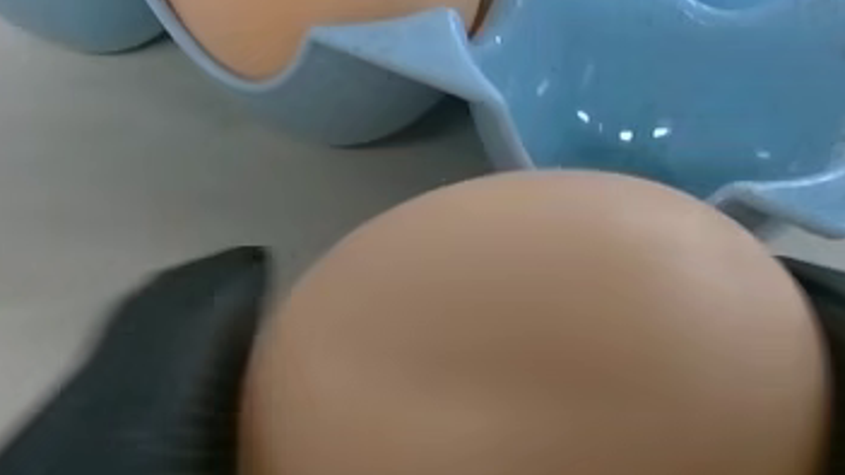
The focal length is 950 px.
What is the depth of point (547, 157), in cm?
11.8
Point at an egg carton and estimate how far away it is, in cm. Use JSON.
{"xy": [699, 25], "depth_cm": 11.7}
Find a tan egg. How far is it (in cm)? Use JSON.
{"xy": [538, 401], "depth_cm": 7.0}
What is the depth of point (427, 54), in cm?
9.0
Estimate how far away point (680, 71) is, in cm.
11.9
